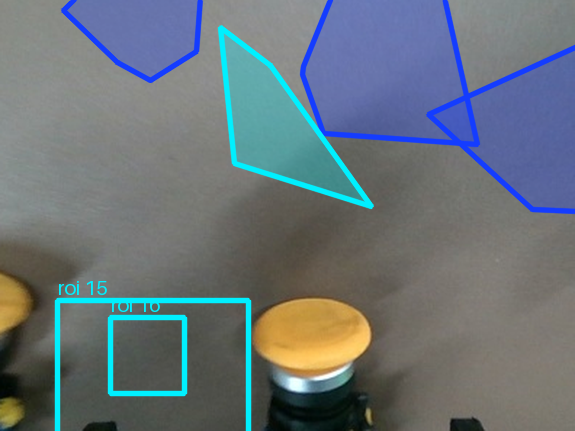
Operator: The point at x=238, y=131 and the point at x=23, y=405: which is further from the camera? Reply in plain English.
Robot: Looks like the point at x=23, y=405.
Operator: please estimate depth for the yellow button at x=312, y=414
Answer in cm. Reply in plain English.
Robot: Estimated at 18.6 centimetres.
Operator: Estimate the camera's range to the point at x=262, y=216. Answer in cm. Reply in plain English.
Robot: The depth is 19.4 centimetres.
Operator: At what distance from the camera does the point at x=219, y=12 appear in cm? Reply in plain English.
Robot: The camera is 17.5 centimetres from the point at x=219, y=12.
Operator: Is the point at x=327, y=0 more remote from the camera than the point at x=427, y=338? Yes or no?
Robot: no
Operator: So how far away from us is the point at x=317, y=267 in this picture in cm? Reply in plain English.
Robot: That's 19.9 centimetres.
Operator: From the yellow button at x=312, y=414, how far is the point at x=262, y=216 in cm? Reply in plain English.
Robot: 6.9 centimetres or so.
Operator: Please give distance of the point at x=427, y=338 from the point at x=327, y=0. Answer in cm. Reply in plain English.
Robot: Straight line: 12.3 centimetres.
